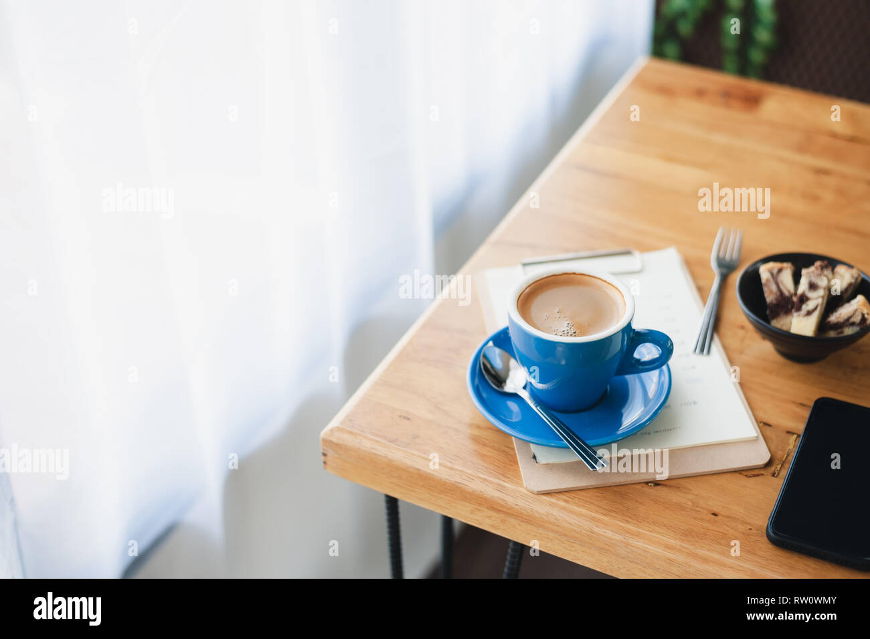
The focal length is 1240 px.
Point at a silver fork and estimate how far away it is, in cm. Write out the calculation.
Position in the image: (721, 269)
Endpoints: (699, 354), (731, 229)
Size in pixels = √((731 − 699)² + (354 − 229)²) = 129 px
Real size ≈ 10.6 cm
Distance = focal length × real size ÷ size in pixels = 1240 × 10.6 ÷ 129 = 101.9 cm
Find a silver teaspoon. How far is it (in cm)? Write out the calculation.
Position in the image: (516, 385)
Endpoints: (482, 350), (602, 468)
Size in pixels = √((602 − 482)² + (468 − 350)²) = 168 px
Real size ≈ 12.2 cm
Distance = focal length × real size ÷ size in pixels = 1240 × 12.2 ÷ 168 = 90.0 cm
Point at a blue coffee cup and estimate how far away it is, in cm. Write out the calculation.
Position in the image: (582, 354)
Endpoints: (514, 350), (672, 352)
Size in pixels = √((672 − 514)² + (352 − 350)²) = 158 px
Real size ≈ 10.8 cm
Distance = focal length × real size ÷ size in pixels = 1240 × 10.8 ÷ 158 = 84.8 cm
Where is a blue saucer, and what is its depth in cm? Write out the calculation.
Position in the image: (586, 423)
Endpoints: (472, 399), (661, 408)
Size in pixels = √((661 − 472)² + (408 − 399)²) = 189 px
Real size ≈ 13.5 cm
Distance = focal length × real size ÷ size in pixels = 1240 × 13.5 ÷ 189 = 88.6 cm
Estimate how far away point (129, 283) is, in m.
0.914
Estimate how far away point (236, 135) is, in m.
0.966
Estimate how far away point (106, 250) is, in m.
0.890
